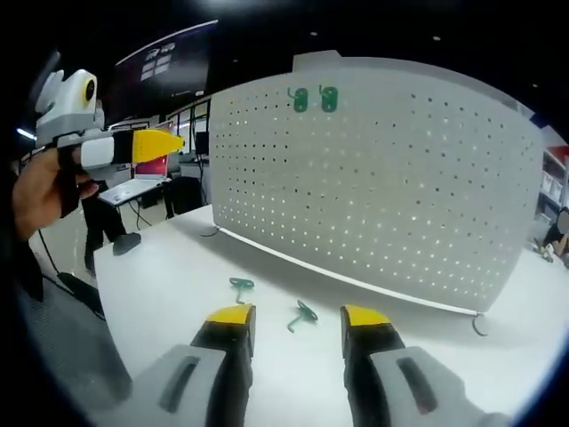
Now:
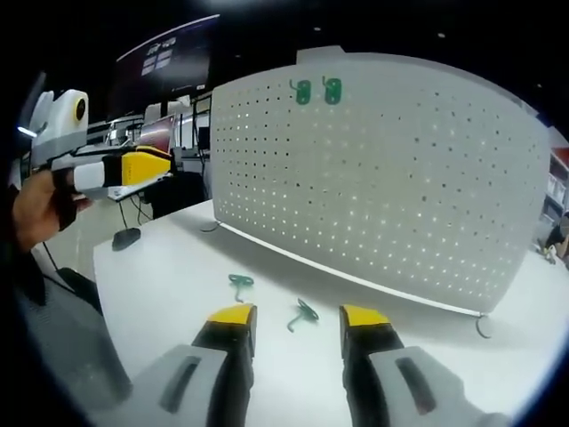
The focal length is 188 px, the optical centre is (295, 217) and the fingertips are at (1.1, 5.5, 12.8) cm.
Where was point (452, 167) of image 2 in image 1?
[446, 172]
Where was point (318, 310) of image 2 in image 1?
[317, 311]
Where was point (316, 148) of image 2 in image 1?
[313, 154]
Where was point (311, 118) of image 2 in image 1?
[309, 126]
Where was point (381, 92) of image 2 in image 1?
[377, 99]
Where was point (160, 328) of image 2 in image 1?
[160, 331]
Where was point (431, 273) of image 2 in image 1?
[426, 274]
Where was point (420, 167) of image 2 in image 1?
[414, 173]
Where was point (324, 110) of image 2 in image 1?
[322, 118]
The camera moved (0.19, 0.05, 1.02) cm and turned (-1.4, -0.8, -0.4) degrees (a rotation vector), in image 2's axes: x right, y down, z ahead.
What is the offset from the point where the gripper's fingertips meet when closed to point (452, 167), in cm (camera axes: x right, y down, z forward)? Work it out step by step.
Match in image 1: (446, 172)
Lens distortion: too large to triangulate
Depth by eye ≈ 18.1 cm
Right of the camera ≈ 21.3 cm
Down from the camera ≈ -6.8 cm
From the fingertips = (right, down, depth) − fingertips = (21.3, -6.8, 18.1) − (1.1, 5.5, 12.8) = (20.2, -12.3, 5.3) cm
Between the fingers? no
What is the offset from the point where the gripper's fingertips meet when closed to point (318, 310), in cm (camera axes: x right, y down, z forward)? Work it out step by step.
Match in image 1: (317, 311)
Lens distortion: small
Corrected for the turn = (317, 311) rotated by (1.4, 0.8, 0.4) degrees = (319, 306)
Parallax in y = 306 − 310 = -4 px, too small to triangulate
Depth by eye ≈ 26.1 cm
Right of the camera ≈ 3.5 cm
Down from the camera ≈ 14.1 cm
From the fingertips = (right, down, depth) − fingertips = (3.5, 14.1, 26.1) − (1.1, 5.5, 12.8) = (2.4, 8.6, 13.3) cm
Between the fingers? no
